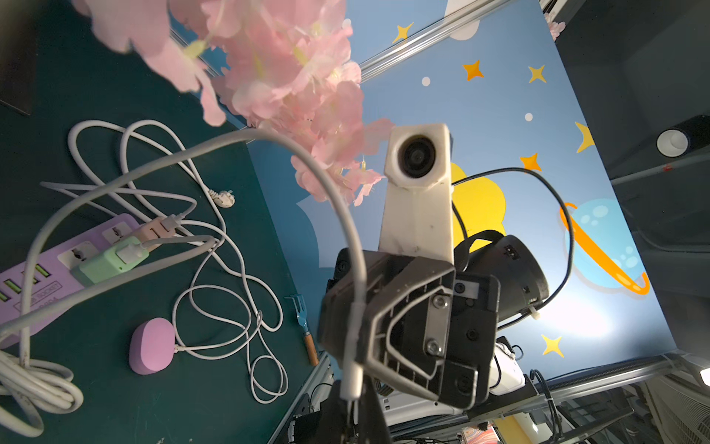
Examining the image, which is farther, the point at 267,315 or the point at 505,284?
the point at 267,315

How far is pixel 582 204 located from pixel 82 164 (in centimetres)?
103.0

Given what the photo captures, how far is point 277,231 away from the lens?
2.567 ft

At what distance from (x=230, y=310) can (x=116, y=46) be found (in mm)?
445

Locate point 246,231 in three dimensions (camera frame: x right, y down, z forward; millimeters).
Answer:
(-251, -22, 598)

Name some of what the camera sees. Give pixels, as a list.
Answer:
- thin white charging cable (352,369)

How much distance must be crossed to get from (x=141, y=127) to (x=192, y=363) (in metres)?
0.357

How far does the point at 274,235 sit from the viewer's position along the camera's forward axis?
741mm

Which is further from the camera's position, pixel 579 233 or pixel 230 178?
pixel 579 233

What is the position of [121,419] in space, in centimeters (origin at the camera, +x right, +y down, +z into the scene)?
(-23.7, 17.1, 25.5)

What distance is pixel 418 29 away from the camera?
2.260 feet

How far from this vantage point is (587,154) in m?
0.676

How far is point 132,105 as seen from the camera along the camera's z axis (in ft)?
1.321

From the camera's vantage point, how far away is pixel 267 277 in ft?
2.035

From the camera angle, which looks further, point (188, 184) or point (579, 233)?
point (579, 233)

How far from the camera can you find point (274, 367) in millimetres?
522

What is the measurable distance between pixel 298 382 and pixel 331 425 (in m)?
0.598

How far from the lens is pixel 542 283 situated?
8.00 inches
